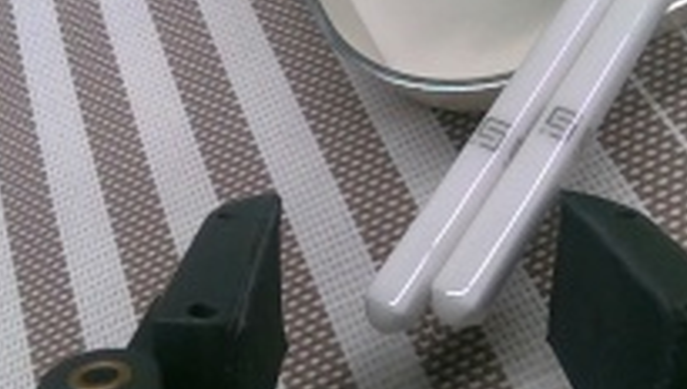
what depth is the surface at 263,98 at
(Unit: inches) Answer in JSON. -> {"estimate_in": 6.0}
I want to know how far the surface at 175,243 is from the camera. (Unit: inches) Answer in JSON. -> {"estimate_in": 5.6}
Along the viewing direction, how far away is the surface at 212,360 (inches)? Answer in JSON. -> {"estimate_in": 2.8}
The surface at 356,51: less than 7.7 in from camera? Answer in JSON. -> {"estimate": true}
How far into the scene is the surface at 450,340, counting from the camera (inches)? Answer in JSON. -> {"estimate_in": 4.7}
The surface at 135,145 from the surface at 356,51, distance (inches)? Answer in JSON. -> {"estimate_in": 2.2}
